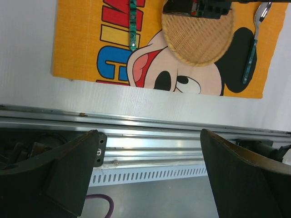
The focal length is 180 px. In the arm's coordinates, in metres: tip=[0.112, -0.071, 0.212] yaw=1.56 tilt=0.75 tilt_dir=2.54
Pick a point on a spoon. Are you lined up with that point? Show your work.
Spoon: at (250, 59)
Spot straight below the gripper: (98, 93)
Gap right in the image ≈ 0.397 m
Gap up in the image ≈ 0.061 m
Image right, in the arm's axes = (cos(yaw), sin(yaw)) = (cos(1.56), sin(1.56)) = (0.011, 1.000)
Image up, in the arm's axes = (-sin(yaw), cos(yaw)) = (-1.000, 0.011)
Move = gap right · image right + gap up · image up = 0.397 · (0.011, 1.000) + 0.061 · (-1.000, 0.011) = (-0.057, 0.398) m
Goal = tip + move = (0.112, -0.071) + (-0.057, 0.398) = (0.055, 0.327) m
Distance to move = √((-0.057)² + 0.398²) = 0.402 m
Lined up (within 0.02 m)? 0.402 ≥ 0.02, so no
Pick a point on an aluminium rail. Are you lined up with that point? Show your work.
Aluminium rail: at (145, 143)
Spot straight below the gripper: (98, 93)
Gap right in the image ≈ 0.095 m
Gap up in the image ≈ -0.122 m
Image right, in the arm's axes = (cos(yaw), sin(yaw)) = (cos(1.56), sin(1.56)) = (0.011, 1.000)
Image up, in the arm's axes = (-sin(yaw), cos(yaw)) = (-1.000, 0.011)
Move = gap right · image right + gap up · image up = 0.095 · (0.011, 1.000) + (-0.122) · (-1.000, 0.011) = (0.123, 0.094) m
Goal = tip + move = (0.112, -0.071) + (0.123, 0.094) = (0.235, 0.023) m
Distance to move = √(0.123² + 0.094²) = 0.155 m
Lined up (within 0.02 m)? 0.155 ≥ 0.02, so no
